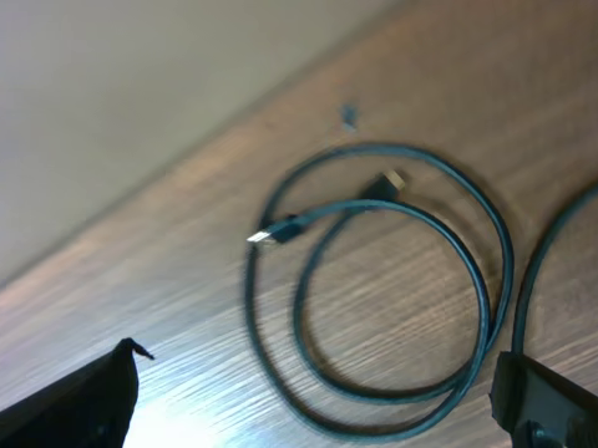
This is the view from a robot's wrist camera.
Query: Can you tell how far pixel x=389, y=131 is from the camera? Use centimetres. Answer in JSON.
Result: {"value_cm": 25}
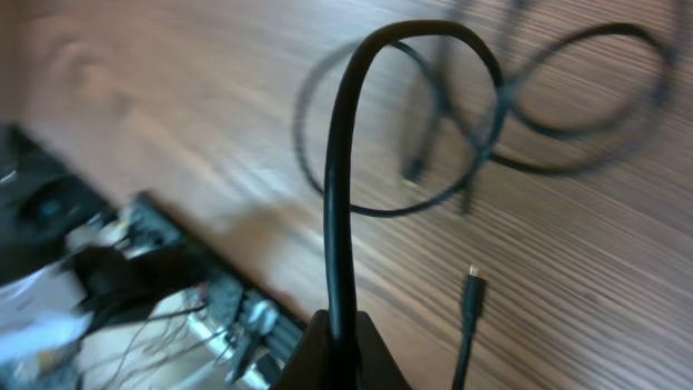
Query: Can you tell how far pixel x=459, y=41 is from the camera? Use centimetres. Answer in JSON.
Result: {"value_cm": 29}
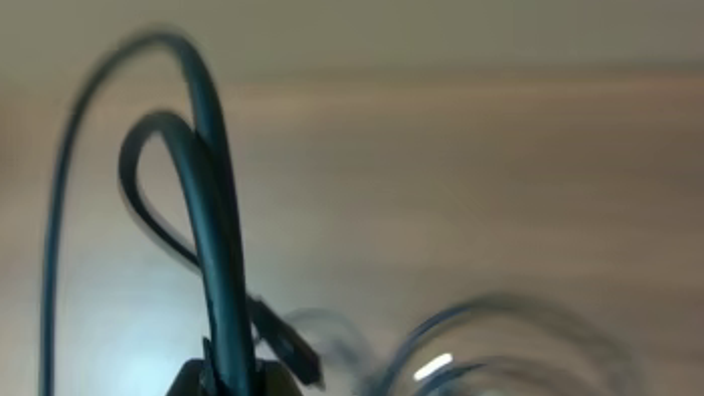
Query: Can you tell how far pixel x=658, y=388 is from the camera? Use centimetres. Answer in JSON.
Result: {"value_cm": 44}
